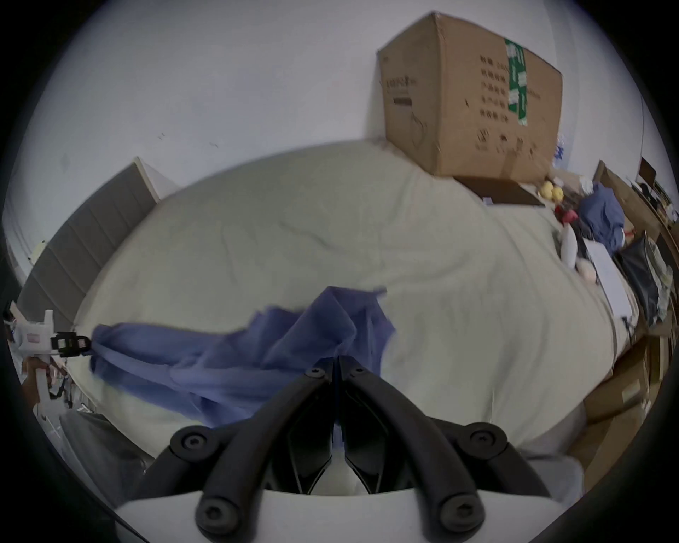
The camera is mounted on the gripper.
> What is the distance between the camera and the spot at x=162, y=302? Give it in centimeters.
Roughly 29.6 centimeters from the viewpoint.
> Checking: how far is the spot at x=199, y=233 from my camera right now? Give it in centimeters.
Somewhere near 43.6 centimeters.
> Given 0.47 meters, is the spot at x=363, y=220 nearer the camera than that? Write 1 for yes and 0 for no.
1
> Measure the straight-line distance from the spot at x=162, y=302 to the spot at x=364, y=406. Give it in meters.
About 0.427 meters.
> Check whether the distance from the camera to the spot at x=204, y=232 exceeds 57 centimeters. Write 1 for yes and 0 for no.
0
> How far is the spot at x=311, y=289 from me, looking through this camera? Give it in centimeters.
Approximately 27.7 centimeters.
